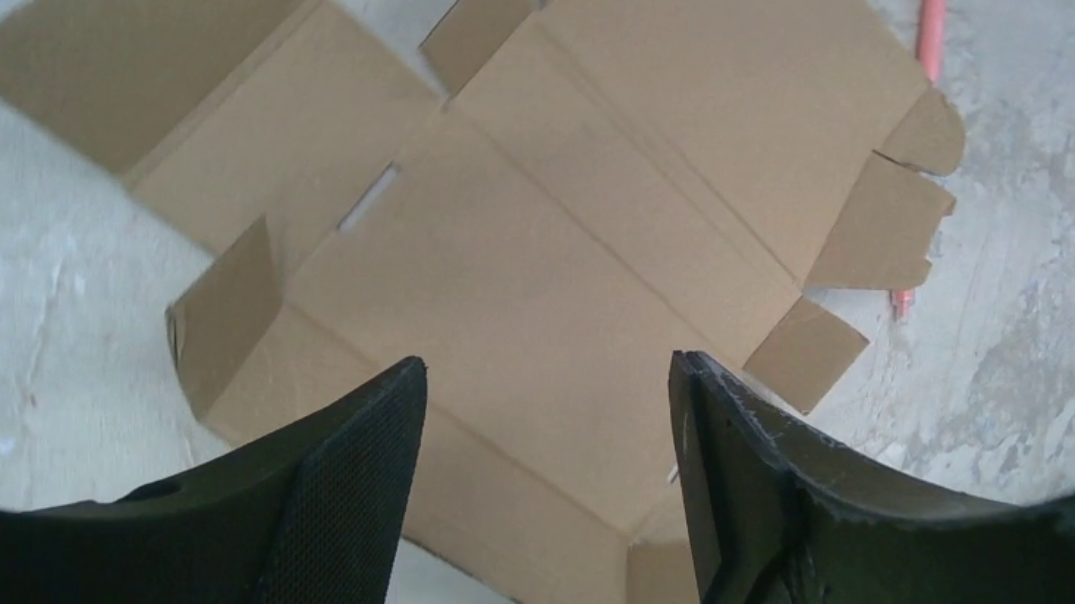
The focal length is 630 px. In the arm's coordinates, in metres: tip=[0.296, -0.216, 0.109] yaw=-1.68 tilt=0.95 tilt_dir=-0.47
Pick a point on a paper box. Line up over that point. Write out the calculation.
Paper box: pixel (565, 226)
Going straight down, the gripper lands at: (451, 328)
Error right in the picture ~ 0.045 m
Error up in the picture ~ 0.040 m
Picture right, in the arm's axes = (cos(yaw), sin(yaw)) = (cos(-1.68), sin(-1.68)) = (-0.109, -0.994)
Picture up, in the arm's axes = (-sin(yaw), cos(yaw)) = (0.994, -0.109)
Move = error right * picture right + error up * picture up = 0.045 * (-0.109, -0.994) + 0.040 * (0.994, -0.109) = (0.035, -0.049) m
Target = tip + move = (0.296, -0.216) + (0.035, -0.049) = (0.331, -0.265) m
Distance to move = sqrt(0.035**2 + (-0.049)**2) = 0.060 m
Lined up to begin with (within 0.02 m)? 0.060 >= 0.02, so no
